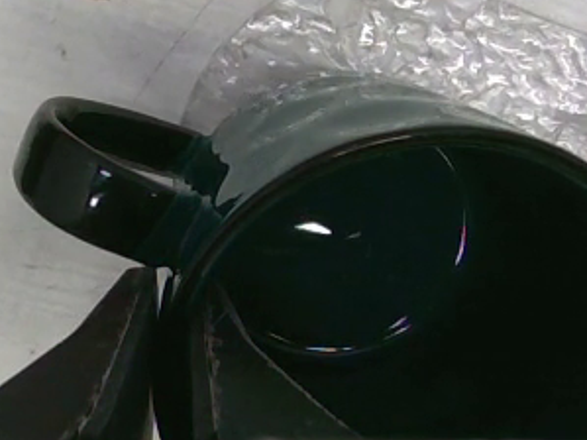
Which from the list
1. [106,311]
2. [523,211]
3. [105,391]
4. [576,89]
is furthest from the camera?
[576,89]

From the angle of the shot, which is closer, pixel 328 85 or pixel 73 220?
pixel 73 220

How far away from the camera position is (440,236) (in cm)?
19.9

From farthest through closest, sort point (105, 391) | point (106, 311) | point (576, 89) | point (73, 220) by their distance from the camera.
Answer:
point (576, 89), point (73, 220), point (106, 311), point (105, 391)

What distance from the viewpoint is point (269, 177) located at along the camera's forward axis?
120mm

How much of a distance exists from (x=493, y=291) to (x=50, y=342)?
12.2 centimetres

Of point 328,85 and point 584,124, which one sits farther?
point 584,124

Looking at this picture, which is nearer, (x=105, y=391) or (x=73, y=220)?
(x=105, y=391)

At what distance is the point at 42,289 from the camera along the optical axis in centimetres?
21.3

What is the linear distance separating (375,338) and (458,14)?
0.301ft

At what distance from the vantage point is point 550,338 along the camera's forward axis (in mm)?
166

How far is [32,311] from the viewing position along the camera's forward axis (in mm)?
214

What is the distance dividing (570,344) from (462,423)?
0.031 m

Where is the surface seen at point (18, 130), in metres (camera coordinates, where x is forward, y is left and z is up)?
(0.198, 0.073, 0.024)

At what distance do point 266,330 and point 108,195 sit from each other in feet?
0.247

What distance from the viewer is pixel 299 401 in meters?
0.087

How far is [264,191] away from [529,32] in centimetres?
13.8

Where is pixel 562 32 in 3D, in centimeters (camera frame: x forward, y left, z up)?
(22.8, -7.6, 5.3)

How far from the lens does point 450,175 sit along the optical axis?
0.194 metres

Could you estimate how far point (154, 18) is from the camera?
0.198 meters

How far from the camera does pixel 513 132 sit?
0.413 ft

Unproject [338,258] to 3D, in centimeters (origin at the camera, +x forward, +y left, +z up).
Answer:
(19.7, -1.1, -1.0)

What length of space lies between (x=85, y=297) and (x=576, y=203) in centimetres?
13.4
